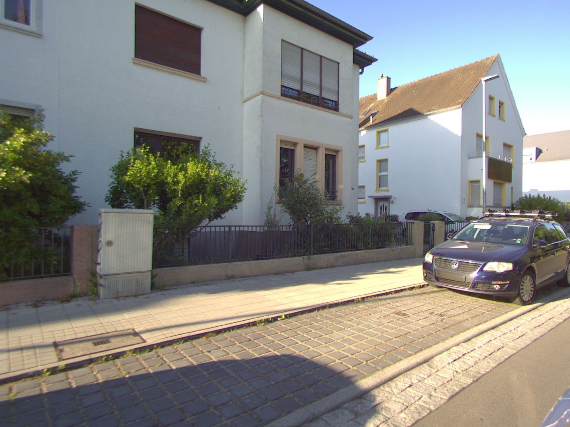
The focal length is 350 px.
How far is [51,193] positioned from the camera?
5688 millimetres

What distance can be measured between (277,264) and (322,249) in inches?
65.2

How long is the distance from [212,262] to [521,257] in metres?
6.04

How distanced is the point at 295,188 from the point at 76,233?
5280mm

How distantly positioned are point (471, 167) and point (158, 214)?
18.8 meters

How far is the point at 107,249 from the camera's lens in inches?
219

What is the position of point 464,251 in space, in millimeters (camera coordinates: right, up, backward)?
(3182, -644, -6172)

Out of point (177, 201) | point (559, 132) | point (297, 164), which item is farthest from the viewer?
point (559, 132)

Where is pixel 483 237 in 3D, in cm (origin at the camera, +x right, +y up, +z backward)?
(392, -46, -683)

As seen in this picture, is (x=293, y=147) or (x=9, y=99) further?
(x=293, y=147)

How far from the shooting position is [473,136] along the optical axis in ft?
67.8

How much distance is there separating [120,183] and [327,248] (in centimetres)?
502

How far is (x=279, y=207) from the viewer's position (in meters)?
10.6

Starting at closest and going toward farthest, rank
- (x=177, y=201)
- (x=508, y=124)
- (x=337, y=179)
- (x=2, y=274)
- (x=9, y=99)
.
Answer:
(x=2, y=274) < (x=177, y=201) < (x=9, y=99) < (x=337, y=179) < (x=508, y=124)

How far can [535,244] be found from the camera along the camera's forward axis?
618 centimetres

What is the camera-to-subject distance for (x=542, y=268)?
6270 millimetres

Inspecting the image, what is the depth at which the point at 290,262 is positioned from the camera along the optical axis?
8268 millimetres

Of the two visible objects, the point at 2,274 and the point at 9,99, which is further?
the point at 9,99

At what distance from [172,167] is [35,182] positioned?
2221 millimetres

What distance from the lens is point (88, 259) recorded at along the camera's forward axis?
5.74 meters

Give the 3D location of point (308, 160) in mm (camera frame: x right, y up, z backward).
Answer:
(781, 1667, -11473)

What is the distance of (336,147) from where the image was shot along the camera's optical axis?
473 inches

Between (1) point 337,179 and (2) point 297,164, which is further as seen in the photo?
(1) point 337,179
